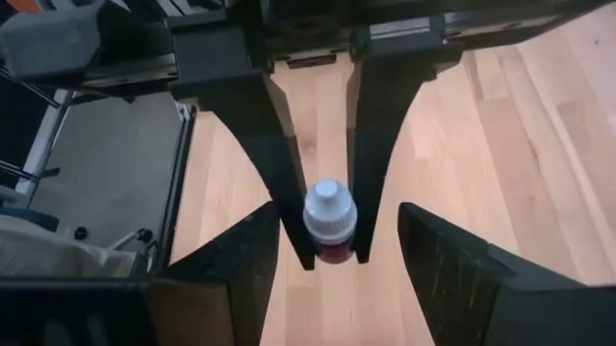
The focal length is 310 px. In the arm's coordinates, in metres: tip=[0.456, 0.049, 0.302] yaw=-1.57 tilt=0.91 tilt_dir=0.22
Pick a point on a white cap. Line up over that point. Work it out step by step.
White cap: pixel (330, 210)
Where the gripper would land: (337, 225)
Error right in the picture: about 0.000 m
Error up in the picture: about 0.001 m
Picture right, in the arm's axes = (cos(yaw), sin(yaw)) = (cos(-1.57), sin(-1.57)) = (0.001, -1.000)
Picture up, in the arm's axes = (-sin(yaw), cos(yaw)) = (1.000, 0.001)
Move = error right * picture right + error up * picture up = 0.000 * (0.001, -1.000) + 0.001 * (1.000, 0.001) = (0.001, 0.000) m
Goal = tip + move = (0.456, 0.049) + (0.001, 0.000) = (0.457, 0.049) m
Distance to move = sqrt(0.001^2 + 0.000^2) = 0.001 m
Lined up before moving (within 0.02 m)? 0.001 < 0.02, so yes
